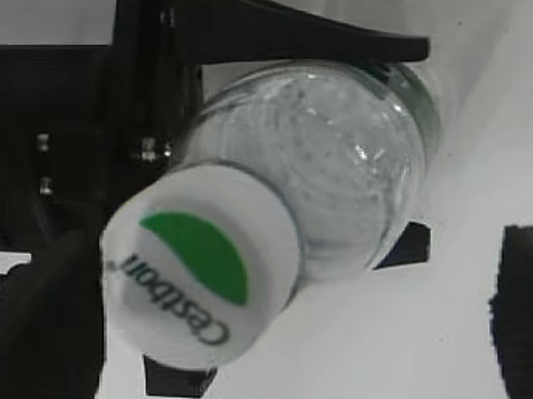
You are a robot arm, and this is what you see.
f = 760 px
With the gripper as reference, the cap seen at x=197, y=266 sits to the left.
